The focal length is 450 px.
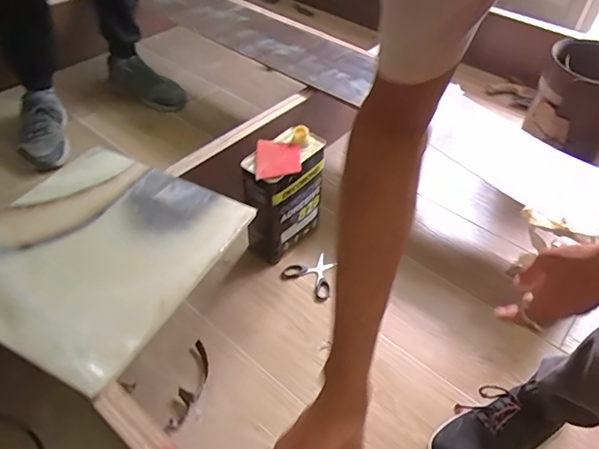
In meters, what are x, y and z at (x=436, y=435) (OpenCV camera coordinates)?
(0.227, 0.347, 0.736)

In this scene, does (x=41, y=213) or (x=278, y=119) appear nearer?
(x=41, y=213)

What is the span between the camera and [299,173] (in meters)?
0.865

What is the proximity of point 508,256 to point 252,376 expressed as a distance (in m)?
0.786

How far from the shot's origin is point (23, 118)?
3.525ft

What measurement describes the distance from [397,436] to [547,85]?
910 millimetres

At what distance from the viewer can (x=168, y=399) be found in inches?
31.28

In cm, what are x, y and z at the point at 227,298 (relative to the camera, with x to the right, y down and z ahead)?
(-14.4, 15.0, 92.3)

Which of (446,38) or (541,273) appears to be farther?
(541,273)

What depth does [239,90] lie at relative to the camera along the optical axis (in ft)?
4.720

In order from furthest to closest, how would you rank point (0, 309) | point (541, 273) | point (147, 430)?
1. point (0, 309)
2. point (147, 430)
3. point (541, 273)

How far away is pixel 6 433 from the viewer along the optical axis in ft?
2.479

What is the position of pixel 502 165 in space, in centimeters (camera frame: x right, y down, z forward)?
(68.4, -20.0, 149.3)

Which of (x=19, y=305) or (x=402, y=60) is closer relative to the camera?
(x=402, y=60)

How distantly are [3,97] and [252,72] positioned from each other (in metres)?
0.699

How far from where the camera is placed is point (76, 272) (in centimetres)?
68.7

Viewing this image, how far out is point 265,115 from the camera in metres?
1.024

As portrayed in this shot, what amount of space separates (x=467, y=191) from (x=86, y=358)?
100.8 cm

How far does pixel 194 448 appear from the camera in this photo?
73.0cm

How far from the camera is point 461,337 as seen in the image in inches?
36.37

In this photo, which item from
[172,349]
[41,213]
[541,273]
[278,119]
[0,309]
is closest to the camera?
[541,273]

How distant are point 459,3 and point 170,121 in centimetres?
134.2

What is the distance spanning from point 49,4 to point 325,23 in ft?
3.818
